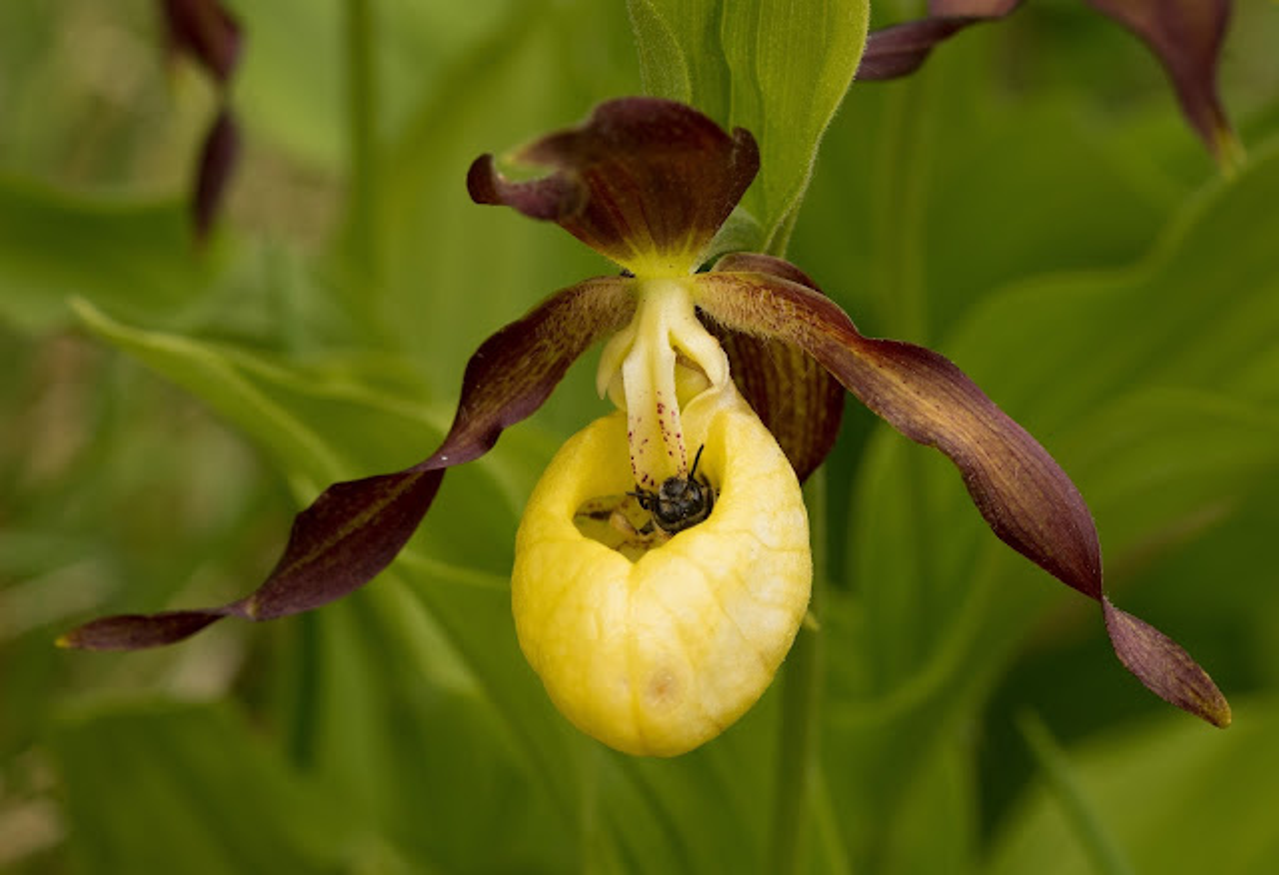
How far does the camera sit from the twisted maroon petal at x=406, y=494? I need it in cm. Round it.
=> ~19 cm
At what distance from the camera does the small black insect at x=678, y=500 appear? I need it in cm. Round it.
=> ~19 cm
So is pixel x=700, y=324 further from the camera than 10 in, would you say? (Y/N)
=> N
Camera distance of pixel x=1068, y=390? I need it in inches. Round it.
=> ~10 in
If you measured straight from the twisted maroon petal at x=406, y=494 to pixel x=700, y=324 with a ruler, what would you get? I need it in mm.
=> ~31 mm
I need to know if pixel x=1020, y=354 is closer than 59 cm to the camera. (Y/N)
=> Y
